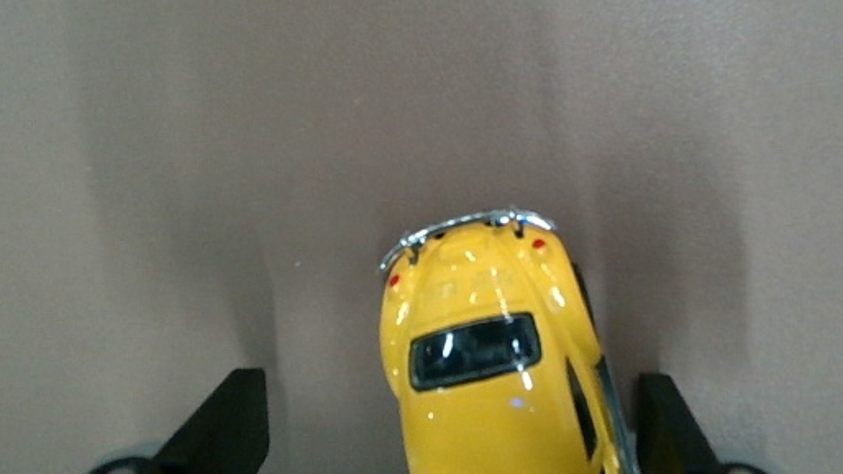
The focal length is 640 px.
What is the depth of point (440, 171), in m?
0.147
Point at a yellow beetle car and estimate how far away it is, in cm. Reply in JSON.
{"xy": [519, 450], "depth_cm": 11.6}
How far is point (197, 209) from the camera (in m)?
0.155
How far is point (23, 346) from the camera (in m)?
0.163
